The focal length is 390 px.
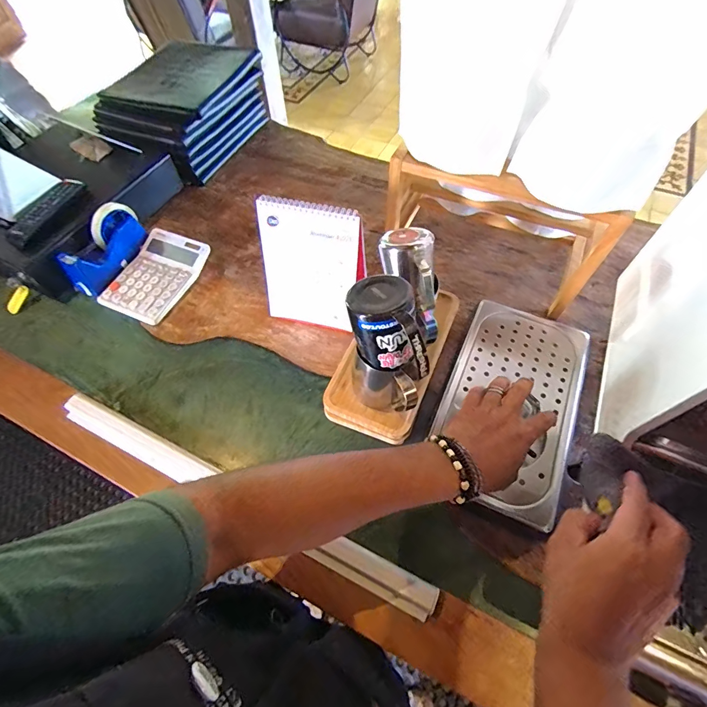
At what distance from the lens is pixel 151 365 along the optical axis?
25.50 inches

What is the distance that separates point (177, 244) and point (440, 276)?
536 mm

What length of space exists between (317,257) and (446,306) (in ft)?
0.767

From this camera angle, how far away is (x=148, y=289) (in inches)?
28.13

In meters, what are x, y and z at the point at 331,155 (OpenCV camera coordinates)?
(-0.055, -0.481, 0.940)

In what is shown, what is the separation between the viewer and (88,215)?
688mm

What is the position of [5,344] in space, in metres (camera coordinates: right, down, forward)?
(-0.624, -0.017, 0.693)

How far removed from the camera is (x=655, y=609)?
0.920ft

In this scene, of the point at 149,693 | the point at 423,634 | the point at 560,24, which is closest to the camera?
the point at 149,693

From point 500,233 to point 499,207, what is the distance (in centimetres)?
14.6

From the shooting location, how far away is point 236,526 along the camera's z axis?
31.8 centimetres

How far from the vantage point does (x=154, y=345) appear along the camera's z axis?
68.2 centimetres

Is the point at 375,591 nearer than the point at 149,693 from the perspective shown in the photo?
No

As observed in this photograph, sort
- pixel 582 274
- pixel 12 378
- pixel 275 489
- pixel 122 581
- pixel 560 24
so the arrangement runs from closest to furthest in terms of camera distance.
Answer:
pixel 122 581, pixel 275 489, pixel 560 24, pixel 582 274, pixel 12 378

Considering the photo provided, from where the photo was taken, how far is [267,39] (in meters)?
1.498

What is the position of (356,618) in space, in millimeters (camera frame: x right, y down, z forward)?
(4, 316, 461)

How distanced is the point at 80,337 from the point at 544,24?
2.604ft

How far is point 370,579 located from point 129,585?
30.6 centimetres

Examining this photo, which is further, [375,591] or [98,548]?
[375,591]

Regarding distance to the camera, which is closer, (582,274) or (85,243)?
(582,274)

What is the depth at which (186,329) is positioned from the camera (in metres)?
0.694

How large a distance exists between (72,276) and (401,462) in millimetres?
691

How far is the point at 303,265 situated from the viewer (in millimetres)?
602
